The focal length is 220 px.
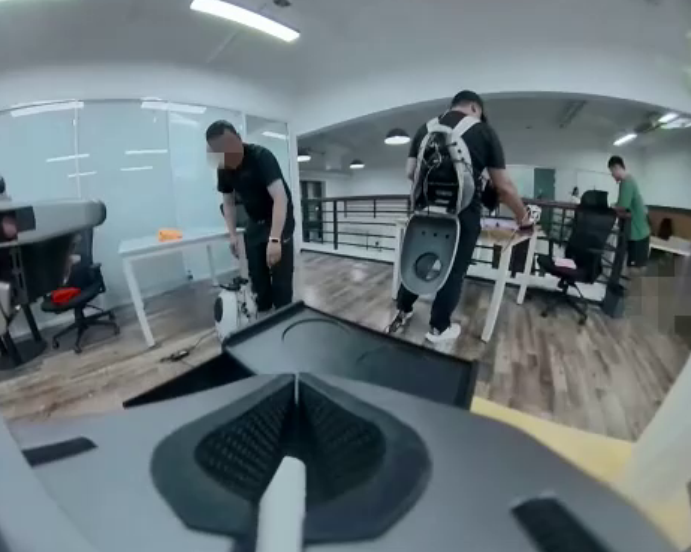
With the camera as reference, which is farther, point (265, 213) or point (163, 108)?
point (163, 108)

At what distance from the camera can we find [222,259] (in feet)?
8.627

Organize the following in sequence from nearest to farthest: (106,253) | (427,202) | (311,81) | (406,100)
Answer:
(427,202)
(106,253)
(406,100)
(311,81)

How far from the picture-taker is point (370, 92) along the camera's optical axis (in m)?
2.495

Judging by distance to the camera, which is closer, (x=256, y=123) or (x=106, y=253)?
(x=106, y=253)

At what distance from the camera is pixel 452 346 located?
1.491 meters

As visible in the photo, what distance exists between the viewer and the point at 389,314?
187.0cm

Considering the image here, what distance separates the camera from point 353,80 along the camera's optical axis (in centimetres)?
253.0

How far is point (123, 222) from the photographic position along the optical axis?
163.3 cm

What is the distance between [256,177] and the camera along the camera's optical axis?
115.9 cm

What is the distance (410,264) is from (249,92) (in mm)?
3233

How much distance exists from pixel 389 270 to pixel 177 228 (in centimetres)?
269.0

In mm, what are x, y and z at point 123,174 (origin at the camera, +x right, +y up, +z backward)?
(-2286, 1083, -1519)

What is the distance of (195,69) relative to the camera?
1.777 m

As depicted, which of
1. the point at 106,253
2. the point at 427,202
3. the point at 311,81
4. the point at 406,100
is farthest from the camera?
the point at 311,81

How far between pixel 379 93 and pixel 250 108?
1.782 meters

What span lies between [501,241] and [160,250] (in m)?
2.195

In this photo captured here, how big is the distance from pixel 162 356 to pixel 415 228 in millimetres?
1853

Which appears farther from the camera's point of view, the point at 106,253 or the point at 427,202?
the point at 106,253

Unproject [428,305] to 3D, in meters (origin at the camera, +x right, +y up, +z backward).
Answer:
(0.728, -0.261, -1.978)

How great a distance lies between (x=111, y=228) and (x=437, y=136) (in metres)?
2.960

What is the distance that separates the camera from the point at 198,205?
7.524 ft

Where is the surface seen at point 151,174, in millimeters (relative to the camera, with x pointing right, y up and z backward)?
(-2094, 1138, -1768)
